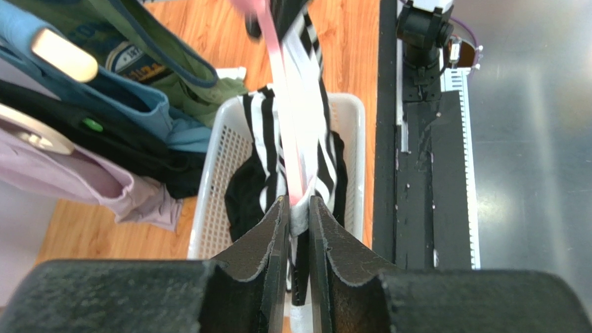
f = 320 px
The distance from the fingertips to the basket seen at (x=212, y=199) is 16.7 in.
